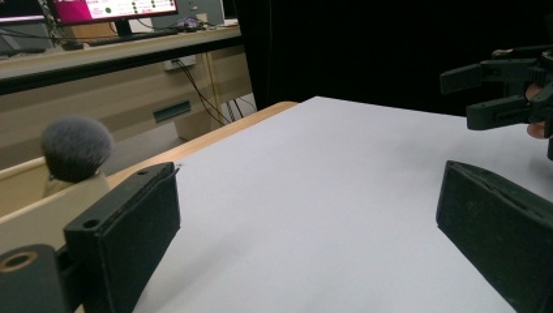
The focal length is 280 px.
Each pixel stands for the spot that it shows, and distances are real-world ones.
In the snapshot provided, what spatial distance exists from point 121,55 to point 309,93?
95.1 centimetres

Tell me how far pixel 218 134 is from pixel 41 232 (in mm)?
412

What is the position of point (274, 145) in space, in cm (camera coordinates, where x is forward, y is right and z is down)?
(45.3, -0.4, -1.8)

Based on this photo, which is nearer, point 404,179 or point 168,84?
point 404,179

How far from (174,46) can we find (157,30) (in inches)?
25.91

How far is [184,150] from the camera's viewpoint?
0.517 m

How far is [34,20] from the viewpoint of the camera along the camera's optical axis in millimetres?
1307

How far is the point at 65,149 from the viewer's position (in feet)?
0.503

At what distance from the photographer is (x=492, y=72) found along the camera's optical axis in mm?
306

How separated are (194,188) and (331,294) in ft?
0.719

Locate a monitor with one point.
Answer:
(104,11)

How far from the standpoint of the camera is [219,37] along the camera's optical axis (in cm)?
129.1

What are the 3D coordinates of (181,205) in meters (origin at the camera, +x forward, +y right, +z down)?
(0.333, -0.112, 0.058)

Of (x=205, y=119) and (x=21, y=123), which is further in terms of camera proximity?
(x=205, y=119)

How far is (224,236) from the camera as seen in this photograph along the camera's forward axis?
0.279 meters

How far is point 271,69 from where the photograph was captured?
148.8cm

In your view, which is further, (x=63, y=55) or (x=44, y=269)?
(x=63, y=55)

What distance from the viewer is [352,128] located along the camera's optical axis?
47.8cm
